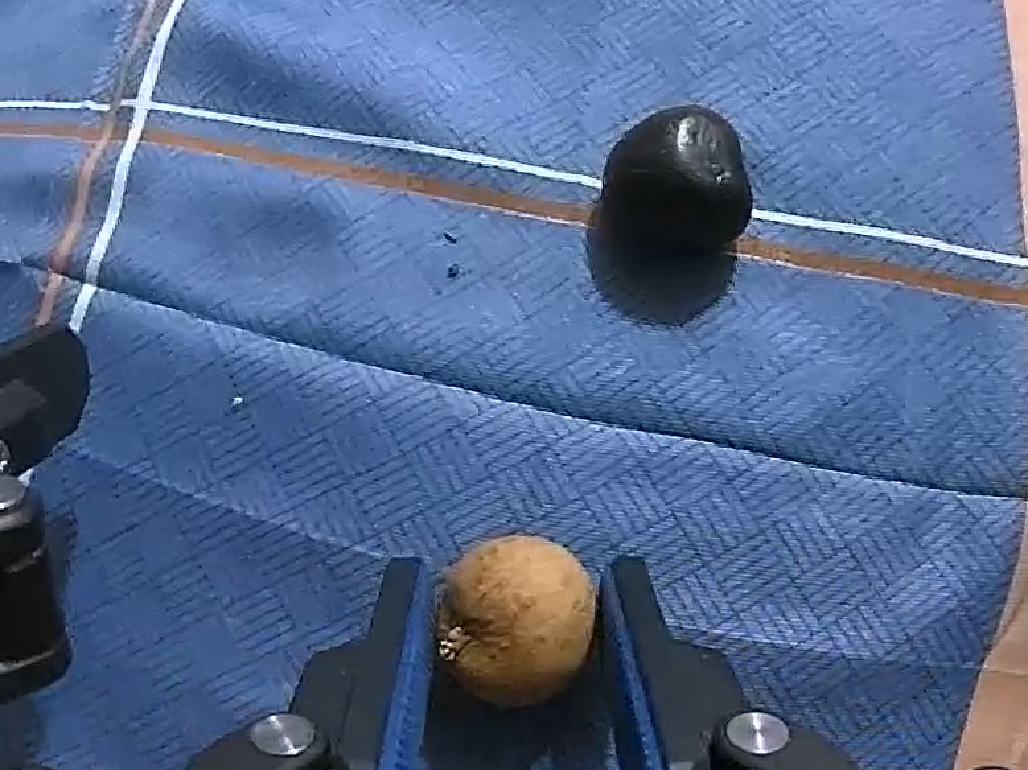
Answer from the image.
Name the side of the small round brown fruit at (517, 620) where the black fruit at (674, 186) isn't, left or right.
left
Which side of the frame, right or left, would you cut away to lose the black fruit at (674, 186) while keeping the small round brown fruit at (517, 620)?
right
In a y-up frame laid over the photo, is the y component of the offset vector from the small round brown fruit at (517, 620) toward the black fruit at (674, 186) negative or positive?
positive
If objects in the photo were listed from top to bottom, which of the small round brown fruit at (517, 620) or the black fruit at (674, 186) would come later?
the small round brown fruit
